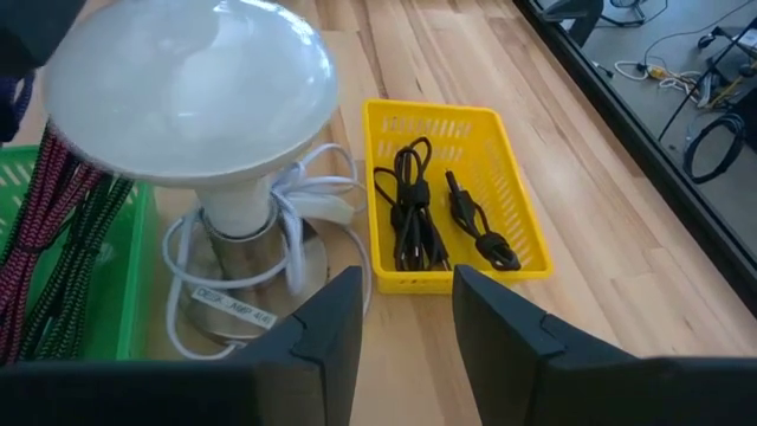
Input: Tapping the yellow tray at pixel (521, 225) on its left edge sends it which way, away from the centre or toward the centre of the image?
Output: Away from the centre.
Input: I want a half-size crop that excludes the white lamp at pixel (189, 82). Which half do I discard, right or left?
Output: Left.
